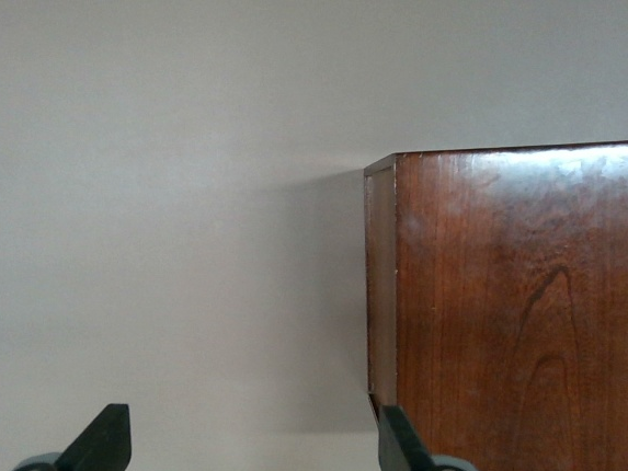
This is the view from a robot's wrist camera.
In this wrist-cam shot, is the box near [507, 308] right of the fingers?
yes
By how much should the gripper move forward to bring its tips level with the box? No need to be exact.
Measured along the approach axis, the fingertips are short of the box by 0.25 meters.
